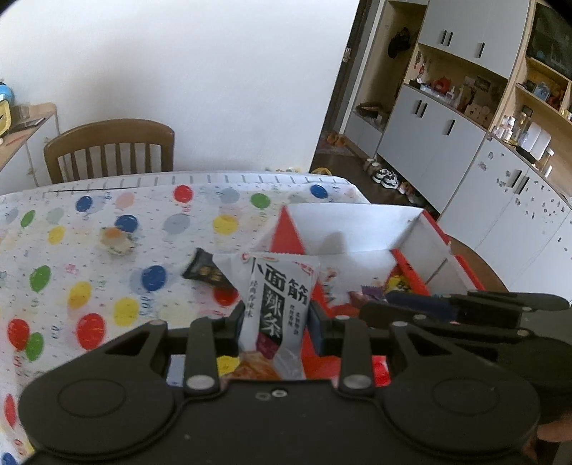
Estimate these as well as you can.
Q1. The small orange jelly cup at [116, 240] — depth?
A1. ~34.6 cm.

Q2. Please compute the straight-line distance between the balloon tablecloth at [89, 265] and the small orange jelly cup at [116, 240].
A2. ~6.3 cm.

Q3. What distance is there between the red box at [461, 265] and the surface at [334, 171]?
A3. ~215.3 cm.

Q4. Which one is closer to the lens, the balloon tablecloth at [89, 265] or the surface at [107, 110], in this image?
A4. The balloon tablecloth at [89, 265].

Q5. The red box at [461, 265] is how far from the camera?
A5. ~35.9 cm.

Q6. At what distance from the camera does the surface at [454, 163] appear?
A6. ~166.6 cm.

